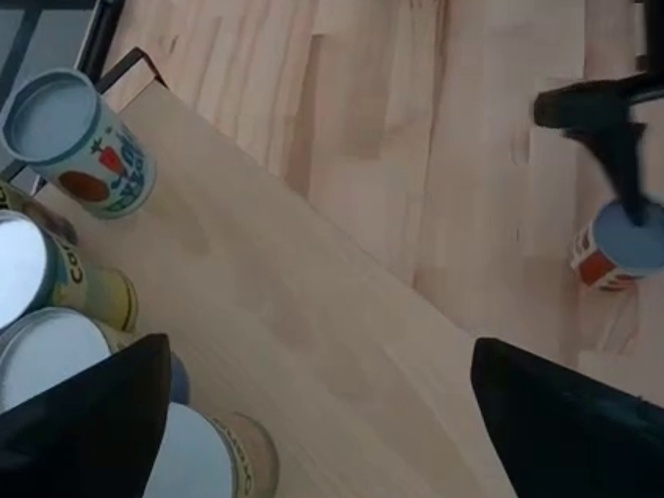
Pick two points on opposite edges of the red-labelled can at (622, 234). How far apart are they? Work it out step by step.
True size ≈ 6.1 cm
Edges: (607, 204), (643, 277)
Size in pixels = √((643 − 607)² + (277 − 204)²) = 81 px
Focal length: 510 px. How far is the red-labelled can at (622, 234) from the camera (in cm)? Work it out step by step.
Depth = focal length × true size / size in pixels = 510 × 6.1 / 81 = 38.4 cm
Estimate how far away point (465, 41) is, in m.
0.523
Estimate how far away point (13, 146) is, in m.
0.295
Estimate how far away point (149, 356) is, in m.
0.092
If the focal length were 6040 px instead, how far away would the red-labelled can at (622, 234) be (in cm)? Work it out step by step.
Depth = focal length × true size / size in pixels = 6040 × 6.1 / 81 = 454.9 cm
